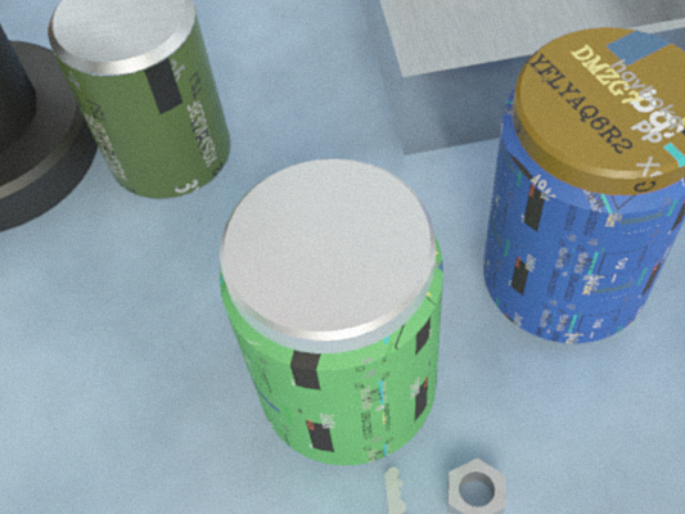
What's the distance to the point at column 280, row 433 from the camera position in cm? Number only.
41.2
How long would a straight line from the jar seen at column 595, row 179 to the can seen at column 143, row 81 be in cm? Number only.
22.4
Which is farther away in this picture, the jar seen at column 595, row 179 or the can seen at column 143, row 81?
can
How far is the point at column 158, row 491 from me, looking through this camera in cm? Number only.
41.9
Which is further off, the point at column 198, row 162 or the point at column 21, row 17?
point at column 21, row 17
